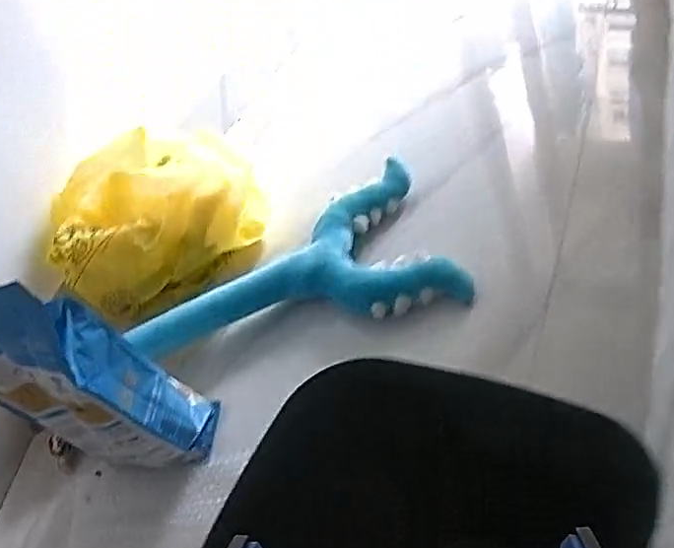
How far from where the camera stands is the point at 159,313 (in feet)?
2.832

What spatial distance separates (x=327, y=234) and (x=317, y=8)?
2.932 ft

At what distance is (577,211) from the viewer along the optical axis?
74.6 centimetres

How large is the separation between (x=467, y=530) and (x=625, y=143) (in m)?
0.613

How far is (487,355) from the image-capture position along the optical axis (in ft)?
2.130

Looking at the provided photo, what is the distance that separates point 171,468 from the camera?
0.697 m

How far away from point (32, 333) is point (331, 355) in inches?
14.05

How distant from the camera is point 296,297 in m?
0.780

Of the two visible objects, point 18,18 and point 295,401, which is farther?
point 18,18

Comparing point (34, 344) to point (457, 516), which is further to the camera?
point (34, 344)

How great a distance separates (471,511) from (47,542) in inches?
22.99

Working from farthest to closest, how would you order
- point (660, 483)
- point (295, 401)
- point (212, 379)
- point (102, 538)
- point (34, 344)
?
point (212, 379) > point (102, 538) > point (34, 344) > point (295, 401) > point (660, 483)

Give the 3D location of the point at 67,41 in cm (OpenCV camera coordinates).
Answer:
(-44.1, -39.1, 86.9)

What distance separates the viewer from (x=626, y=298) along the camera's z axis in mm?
631

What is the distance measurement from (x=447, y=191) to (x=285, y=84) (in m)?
0.580

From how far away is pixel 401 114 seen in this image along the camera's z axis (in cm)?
102.7

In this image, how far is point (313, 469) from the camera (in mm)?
354

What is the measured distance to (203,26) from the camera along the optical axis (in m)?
1.132

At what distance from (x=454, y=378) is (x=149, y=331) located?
0.553 m

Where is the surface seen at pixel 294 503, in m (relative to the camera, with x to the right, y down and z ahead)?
(-0.028, 0.138, 0.349)

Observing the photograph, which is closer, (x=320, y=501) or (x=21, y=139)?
(x=320, y=501)

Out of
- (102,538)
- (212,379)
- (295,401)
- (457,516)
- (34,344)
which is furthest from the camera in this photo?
(212,379)

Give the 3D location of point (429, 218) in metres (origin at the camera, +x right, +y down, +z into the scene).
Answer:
(0.125, -0.078, 0.827)
